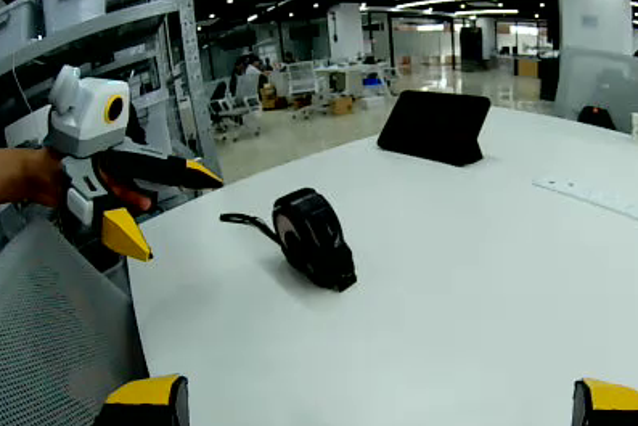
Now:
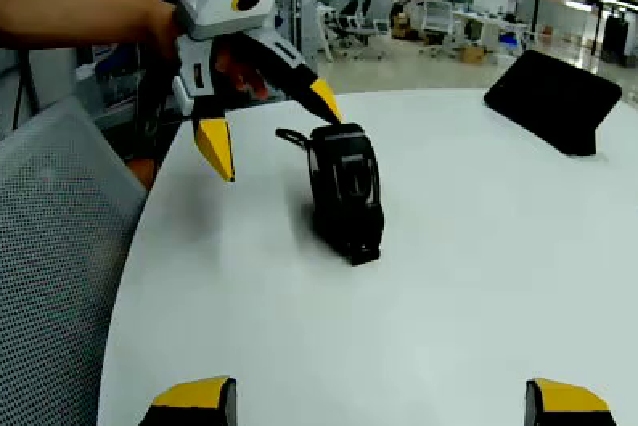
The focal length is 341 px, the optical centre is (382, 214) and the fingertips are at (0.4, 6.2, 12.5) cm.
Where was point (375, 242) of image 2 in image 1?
[352, 269]
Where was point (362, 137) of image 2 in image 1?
[317, 195]
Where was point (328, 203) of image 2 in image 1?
[309, 250]
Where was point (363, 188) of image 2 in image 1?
[334, 231]
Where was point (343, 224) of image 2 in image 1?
[327, 260]
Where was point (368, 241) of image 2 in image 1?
[346, 270]
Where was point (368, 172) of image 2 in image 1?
[333, 218]
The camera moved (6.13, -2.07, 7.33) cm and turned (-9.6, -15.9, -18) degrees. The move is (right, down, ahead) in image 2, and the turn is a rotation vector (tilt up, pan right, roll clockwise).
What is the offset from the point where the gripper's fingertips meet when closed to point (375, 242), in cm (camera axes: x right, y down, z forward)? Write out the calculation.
In image 1: (352, 269)
Lens distortion: small
Corrected for the turn = (352, 269) rotated by (9.6, 15.9, 18) degrees = (439, 215)
Parallax in x = 439 - 375 = 64 px
Pixels from centre = 439 - 382 = 57 px
Depth = (focal length · move right - pixels from centre · move ahead) / parallax = (341 · 6.13 - 57 · 7.33) / 64 = (2090.33 - 417.81) / 64 = 1672.52 / 64 = 26.1 cm
Right of the camera = (x - centre x) · depth / focal length = (375 - 382) · 26.1 / 341 = -0.5 cm
Down from the camera = (y - centre y) · depth / focal length = (242 - 214) · 26.1 / 341 = 2.1 cm
Offset = (right, down, depth) - fingertips = (-0.5, 2.1, 26.1) - (0.4, 6.2, 12.5) = (-0.9, -4.1, 13.6) cm
Between the fingers? no
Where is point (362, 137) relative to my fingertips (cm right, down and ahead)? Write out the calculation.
In image 1: (317, 195)
Lens distortion: small
Corrected for the turn = (317, 195) rotated by (9.6, 15.9, 18) degrees = (429, 133)
Parallax in x = 429 - 362 = 67 px
Pixels from centre = 429 - 382 = 47 px
Depth = (focal length · move right - pixels from centre · move ahead) / parallax = (341 · 6.13 - 47 · 7.33) / 67 = (2090.33 - 344.51) / 67 = 1745.82 / 67 = 26.1 cm
Right of the camera = (x - centre x) · depth / focal length = (362 - 382) · 26.1 / 341 = -1.5 cm
Down from the camera = (y - centre y) · depth / focal length = (137 - 214) · 26.1 / 341 = -5.9 cm
Offset = (right, down, depth) - fingertips = (-1.5, -5.9, 26.1) - (0.4, 6.2, 12.5) = (-1.9, -12.1, 13.6) cm
Between the fingers? no
